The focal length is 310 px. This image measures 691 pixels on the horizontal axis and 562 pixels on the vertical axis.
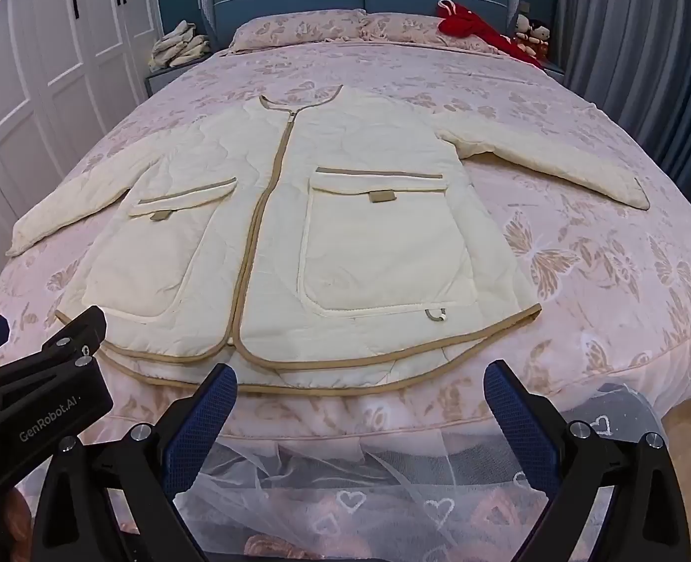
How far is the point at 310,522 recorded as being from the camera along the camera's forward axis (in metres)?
0.171

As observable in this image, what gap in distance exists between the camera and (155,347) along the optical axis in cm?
22.8

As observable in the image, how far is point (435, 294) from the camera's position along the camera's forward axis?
0.251m

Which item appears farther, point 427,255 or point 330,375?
point 427,255

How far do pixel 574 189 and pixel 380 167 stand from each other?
0.335 metres

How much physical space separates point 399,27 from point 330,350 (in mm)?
1580

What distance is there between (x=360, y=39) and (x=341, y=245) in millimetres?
1400

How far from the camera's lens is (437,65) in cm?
85.4

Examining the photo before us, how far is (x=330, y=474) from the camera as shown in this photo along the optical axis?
0.645ft

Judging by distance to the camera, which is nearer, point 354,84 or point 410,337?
point 410,337

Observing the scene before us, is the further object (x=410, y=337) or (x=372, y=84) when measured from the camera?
(x=372, y=84)

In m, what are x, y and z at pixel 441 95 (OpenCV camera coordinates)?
(0.231, -0.459, 0.632)

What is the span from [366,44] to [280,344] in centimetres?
139.5

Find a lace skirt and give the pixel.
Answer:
(359, 504)

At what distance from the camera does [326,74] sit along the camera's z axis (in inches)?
29.46

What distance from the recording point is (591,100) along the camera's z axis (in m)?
1.125

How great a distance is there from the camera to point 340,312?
244 millimetres

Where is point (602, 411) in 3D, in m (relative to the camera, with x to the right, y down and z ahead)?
(0.226, 0.117, 0.183)
